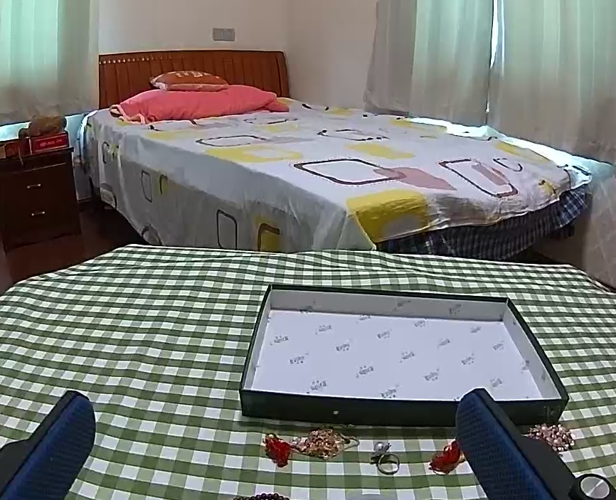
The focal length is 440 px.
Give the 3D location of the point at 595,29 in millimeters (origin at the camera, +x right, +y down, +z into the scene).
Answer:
(1211, -928, 1366)

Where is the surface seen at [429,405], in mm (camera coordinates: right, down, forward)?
(114, 141, 374)

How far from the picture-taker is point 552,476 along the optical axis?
0.072 metres

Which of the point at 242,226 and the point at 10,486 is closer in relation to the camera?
the point at 10,486

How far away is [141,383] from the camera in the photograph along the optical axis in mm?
423

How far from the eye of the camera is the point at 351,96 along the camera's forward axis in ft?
8.707

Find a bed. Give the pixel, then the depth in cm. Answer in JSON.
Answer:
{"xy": [313, 170], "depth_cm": 103.1}

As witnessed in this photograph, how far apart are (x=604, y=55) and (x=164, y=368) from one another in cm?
192.1

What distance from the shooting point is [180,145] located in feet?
4.442

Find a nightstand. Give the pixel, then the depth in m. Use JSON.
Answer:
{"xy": [35, 191], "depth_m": 1.898}

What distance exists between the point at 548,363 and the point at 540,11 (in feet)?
5.896

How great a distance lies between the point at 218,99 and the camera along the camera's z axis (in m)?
2.270

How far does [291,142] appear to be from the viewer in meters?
1.368

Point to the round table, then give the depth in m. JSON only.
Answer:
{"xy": [149, 326], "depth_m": 0.523}

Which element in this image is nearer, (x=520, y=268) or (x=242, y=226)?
(x=520, y=268)

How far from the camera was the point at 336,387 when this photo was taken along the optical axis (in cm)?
43.9

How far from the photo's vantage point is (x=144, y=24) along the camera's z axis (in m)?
2.345

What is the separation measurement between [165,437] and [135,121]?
2.001 m

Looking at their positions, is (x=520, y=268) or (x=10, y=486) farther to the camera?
(x=520, y=268)

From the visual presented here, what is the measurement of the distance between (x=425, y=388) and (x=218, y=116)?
205.2 centimetres

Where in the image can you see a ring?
(385, 458)
